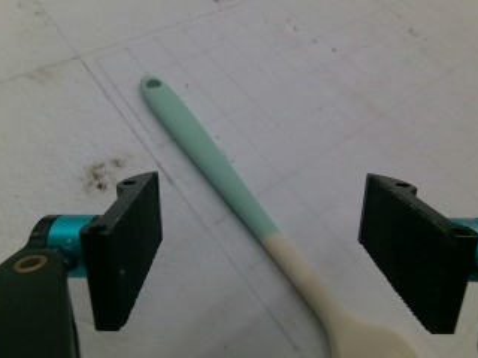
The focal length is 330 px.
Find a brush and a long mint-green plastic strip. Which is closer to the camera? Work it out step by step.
Brush: at (360, 339), depth ≈ 12.2 cm
Long mint-green plastic strip: at (178, 120), depth ≈ 16.3 cm
Compare the depths: 12.2 < 16.3
Answer: brush
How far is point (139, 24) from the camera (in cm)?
20.2
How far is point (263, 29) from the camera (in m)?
0.217
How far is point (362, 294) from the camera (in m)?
0.134
